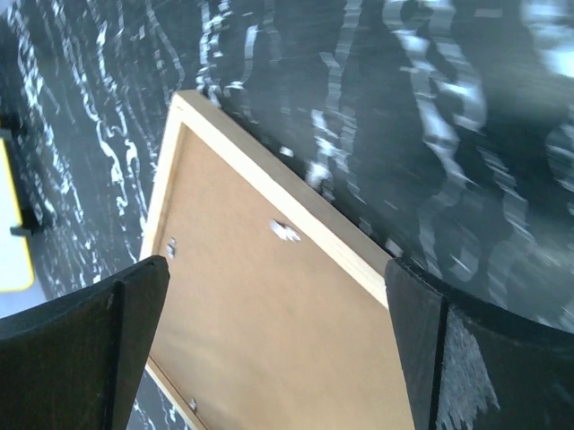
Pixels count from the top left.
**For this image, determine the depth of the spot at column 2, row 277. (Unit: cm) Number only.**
61

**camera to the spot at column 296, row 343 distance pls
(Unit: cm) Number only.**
29

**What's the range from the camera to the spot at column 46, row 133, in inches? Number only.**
19

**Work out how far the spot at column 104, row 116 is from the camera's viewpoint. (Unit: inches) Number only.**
15

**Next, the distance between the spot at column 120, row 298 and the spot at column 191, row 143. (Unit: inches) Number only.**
8

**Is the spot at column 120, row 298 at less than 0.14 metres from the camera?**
yep

